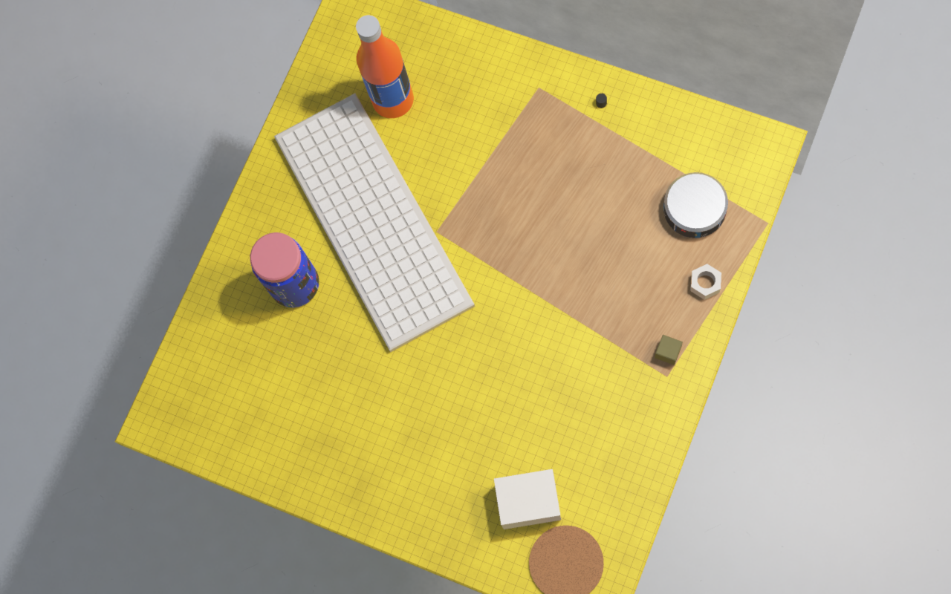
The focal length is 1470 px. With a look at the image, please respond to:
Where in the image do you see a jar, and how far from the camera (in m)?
(284, 269), 1.890 m

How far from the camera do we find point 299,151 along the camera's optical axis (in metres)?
2.057

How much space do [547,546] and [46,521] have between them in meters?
1.272

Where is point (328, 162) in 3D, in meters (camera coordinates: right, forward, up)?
(-0.206, 2.049, 0.187)

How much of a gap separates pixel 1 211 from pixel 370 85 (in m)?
1.283

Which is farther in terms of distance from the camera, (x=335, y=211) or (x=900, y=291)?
(x=900, y=291)

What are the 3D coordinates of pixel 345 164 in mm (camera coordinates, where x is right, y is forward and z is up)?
(-181, 2046, 185)

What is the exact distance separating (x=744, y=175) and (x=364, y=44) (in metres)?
0.549

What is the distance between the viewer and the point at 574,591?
6.147 feet

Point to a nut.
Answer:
(710, 273)

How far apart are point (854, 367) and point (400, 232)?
1.100 metres

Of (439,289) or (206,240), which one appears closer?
(439,289)

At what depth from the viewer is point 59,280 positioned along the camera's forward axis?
114.56 inches

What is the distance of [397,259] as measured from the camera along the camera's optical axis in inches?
78.80

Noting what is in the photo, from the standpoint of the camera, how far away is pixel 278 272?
189.0cm

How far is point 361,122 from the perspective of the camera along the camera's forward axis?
2064 mm

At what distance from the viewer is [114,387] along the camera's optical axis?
9.317 ft

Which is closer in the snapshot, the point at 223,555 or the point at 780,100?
the point at 780,100

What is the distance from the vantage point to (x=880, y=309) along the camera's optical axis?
9.036 ft
